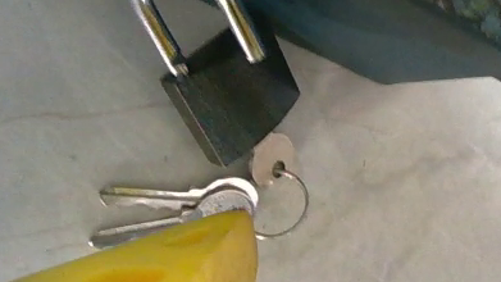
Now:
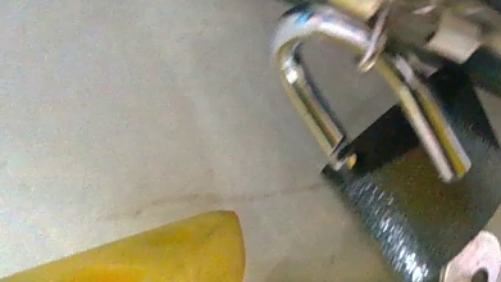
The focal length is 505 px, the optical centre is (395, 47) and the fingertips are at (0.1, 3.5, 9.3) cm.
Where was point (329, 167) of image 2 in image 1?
[168, 74]
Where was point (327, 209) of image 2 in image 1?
[159, 122]
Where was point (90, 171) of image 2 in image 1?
out of view
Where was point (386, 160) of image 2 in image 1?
[209, 66]
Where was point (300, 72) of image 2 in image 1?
[147, 1]
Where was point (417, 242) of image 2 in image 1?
[233, 131]
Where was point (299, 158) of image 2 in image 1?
[135, 84]
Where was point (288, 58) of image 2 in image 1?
out of view
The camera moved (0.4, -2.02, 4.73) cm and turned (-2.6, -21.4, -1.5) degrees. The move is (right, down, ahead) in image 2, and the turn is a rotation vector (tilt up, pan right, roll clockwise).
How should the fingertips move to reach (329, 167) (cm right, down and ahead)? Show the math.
Same point in image 1: (168, 74)
Lens distortion: small
Corrected for the turn = (168, 74) rotated by (2.6, 21.4, 1.5) degrees = (370, 46)
Disparity in y = 46 - 167 = -121 px
Pixels from centre = 46 - 47 = -1 px
Depth = (focal length · move down - pixels from centre · move ahead) / disparity = (505 · (-2.02) - (-1) · 4.73) / (-121) = (-1020.1 - (-4.73)) / (-121) = -1015.37 / (-121) = 8.4 cm
Right of the camera = (x - centre x) · depth / focal length = (329 - 395) · 8.4 / 505 = -1.1 cm
Down from the camera = (y - centre y) · depth / focal length = (167 - 47) · 8.4 / 505 = 2.0 cm
Offset = (right, down, depth) - fingertips = (-1.1, 2.0, 8.4) - (0.1, 3.5, 9.3) = (-1.2, -1.5, -0.9) cm
Would closing now pinch that exact spot? maybe
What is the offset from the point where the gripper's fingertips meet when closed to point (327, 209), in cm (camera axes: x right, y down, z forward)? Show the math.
Same point in image 1: (159, 122)
Lens distortion: small
Corrected for the turn = (159, 122) rotated by (2.6, 21.4, 1.5) degrees = (362, 89)
Disparity in y = 89 - 209 = -120 px
Pixels from centre = 89 - 47 = 42 px
Depth = (focal length · move down - pixels from centre · move ahead) / disparity = (505 · (-2.02) - 42 · 4.73) / (-120) = (-1020.1 - 198.66) / (-120) = -1218.76 / (-120) = 10.2 cm
Right of the camera = (x - centre x) · depth / focal length = (327 - 395) · 10.2 / 505 = -1.4 cm
Down from the camera = (y - centre y) · depth / focal length = (209 - 47) · 10.2 / 505 = 3.3 cm
Offset = (right, down, depth) - fingertips = (-1.4, 3.3, 10.2) - (0.1, 3.5, 9.3) = (-1.5, -0.2, 0.9) cm
Would closing now pinch that exact spot? maybe
